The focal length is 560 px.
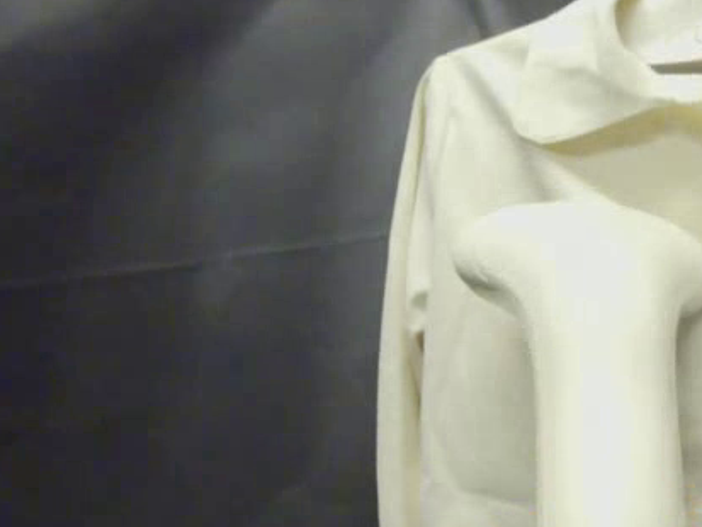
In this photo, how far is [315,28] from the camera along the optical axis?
52.7 cm

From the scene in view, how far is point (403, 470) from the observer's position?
280mm

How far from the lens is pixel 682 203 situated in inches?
8.25

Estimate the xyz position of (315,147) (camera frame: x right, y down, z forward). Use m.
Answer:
(-0.039, -0.119, 0.507)

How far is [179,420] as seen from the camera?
1.332 feet

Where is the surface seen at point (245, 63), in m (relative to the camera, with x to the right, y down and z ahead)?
(-0.116, -0.201, 0.483)

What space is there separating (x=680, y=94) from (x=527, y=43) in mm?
105

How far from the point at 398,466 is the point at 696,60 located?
0.290 metres

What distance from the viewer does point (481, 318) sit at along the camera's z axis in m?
0.254

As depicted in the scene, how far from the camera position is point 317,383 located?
1.506 ft

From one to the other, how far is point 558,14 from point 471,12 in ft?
1.368

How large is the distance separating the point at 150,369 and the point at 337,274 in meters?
0.188

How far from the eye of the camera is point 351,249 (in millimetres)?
501

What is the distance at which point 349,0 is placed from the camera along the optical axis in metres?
0.552

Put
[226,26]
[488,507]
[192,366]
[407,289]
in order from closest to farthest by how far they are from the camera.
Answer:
[488,507], [407,289], [192,366], [226,26]

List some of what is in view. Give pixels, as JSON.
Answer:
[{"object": "steamer", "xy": [599, 490]}]

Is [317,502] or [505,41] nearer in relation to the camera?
[505,41]

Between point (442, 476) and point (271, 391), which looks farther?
point (271, 391)
